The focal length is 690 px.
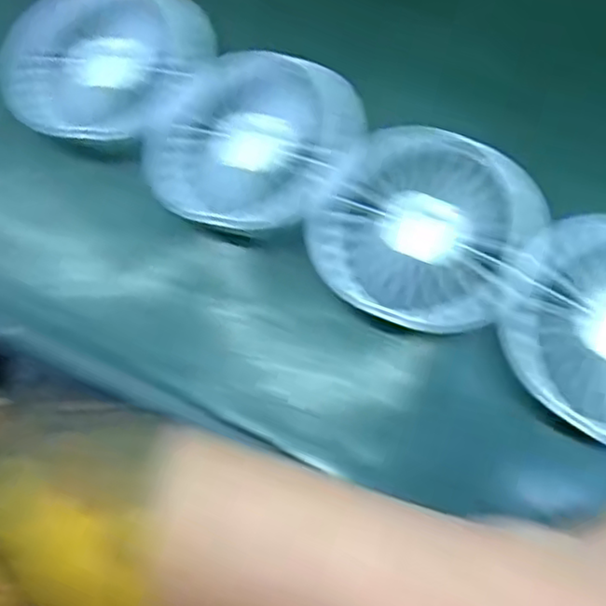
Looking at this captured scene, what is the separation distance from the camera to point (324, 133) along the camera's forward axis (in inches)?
11.89

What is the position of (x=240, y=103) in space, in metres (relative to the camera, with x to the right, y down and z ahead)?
(-0.030, -0.094, 0.323)

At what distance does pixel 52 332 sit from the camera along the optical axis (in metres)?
0.302

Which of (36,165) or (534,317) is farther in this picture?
(36,165)

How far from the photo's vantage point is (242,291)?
1.011 ft

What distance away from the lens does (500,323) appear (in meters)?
0.275

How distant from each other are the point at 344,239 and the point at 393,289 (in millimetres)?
31

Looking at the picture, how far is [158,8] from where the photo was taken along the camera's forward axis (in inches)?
13.36

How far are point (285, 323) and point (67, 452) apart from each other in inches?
4.34

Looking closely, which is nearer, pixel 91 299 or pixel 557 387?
pixel 557 387

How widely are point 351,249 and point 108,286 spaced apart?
10.9 cm

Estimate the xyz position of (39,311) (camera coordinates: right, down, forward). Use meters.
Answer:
(-0.116, 0.004, 0.306)

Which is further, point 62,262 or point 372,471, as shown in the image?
point 62,262

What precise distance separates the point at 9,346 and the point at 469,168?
0.215 meters

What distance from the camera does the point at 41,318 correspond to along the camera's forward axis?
1.000ft

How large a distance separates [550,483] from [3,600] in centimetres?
19.7

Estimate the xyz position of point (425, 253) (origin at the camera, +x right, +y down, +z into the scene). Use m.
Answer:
(0.052, -0.021, 0.293)

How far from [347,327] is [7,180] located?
17.6 cm

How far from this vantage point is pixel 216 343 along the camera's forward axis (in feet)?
0.980

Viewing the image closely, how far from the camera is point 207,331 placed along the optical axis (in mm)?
301

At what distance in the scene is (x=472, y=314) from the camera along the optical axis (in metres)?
0.281
